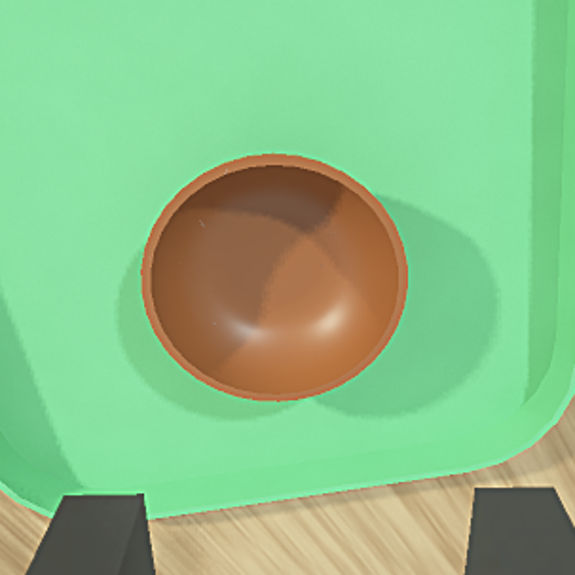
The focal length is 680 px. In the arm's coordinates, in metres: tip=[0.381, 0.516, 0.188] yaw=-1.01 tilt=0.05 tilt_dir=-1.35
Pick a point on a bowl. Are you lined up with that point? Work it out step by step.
Bowl: pixel (274, 278)
Where the gripper would land: (287, 261)
Error right in the image ≈ -0.004 m
Error up in the image ≈ -0.006 m
Image right, in the arm's axes = (cos(yaw), sin(yaw)) = (cos(-1.01), sin(-1.01)) = (0.532, -0.847)
Image up, in the arm's axes = (-sin(yaw), cos(yaw)) = (0.847, 0.532)
Move = error right * image right + error up * image up = -0.004 * (0.532, -0.847) + (-0.006) * (0.847, 0.532) = (-0.007, 0.000) m
Goal = tip + move = (0.381, 0.516) + (-0.007, 0.000) = (0.374, 0.516) m
Distance to move = sqrt((-0.007)^2 + 0.000^2) = 0.007 m
Lined up (within 0.02 m)? 0.007 < 0.02, so yes
